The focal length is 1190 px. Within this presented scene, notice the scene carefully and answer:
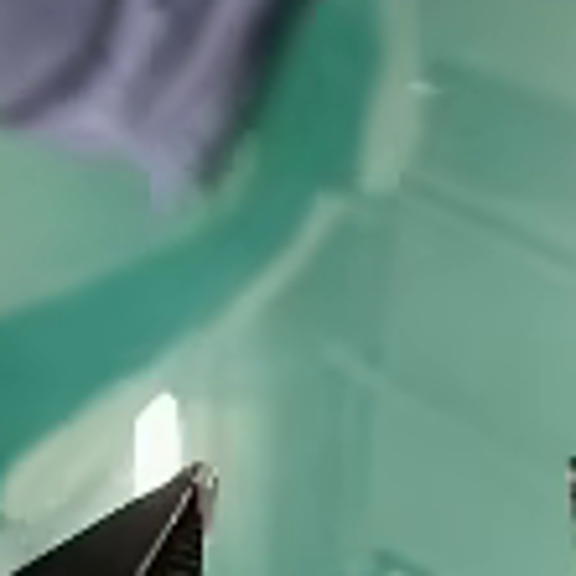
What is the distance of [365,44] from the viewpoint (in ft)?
0.648

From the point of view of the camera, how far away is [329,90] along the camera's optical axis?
8.16 inches

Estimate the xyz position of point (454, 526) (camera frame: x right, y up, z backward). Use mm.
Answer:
(32, -46, -225)

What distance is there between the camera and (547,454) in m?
0.202

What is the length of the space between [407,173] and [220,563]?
0.424ft

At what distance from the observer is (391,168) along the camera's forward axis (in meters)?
0.204

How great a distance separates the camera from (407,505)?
0.762ft

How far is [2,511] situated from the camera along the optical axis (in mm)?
370

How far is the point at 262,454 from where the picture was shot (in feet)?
0.858

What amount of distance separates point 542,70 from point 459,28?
0.052 feet

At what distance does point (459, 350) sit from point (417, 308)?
1.1 centimetres

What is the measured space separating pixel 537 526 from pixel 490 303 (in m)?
0.043

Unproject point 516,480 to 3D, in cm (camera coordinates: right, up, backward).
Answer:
(4.1, -3.4, -20.9)

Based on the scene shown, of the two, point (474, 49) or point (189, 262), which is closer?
point (474, 49)

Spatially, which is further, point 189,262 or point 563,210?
point 189,262

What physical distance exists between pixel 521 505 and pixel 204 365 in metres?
0.084

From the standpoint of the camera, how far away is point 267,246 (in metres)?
0.234

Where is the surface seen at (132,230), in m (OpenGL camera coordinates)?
(-0.034, 0.013, -0.265)

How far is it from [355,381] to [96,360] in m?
0.090

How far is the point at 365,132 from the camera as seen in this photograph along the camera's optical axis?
0.205 m
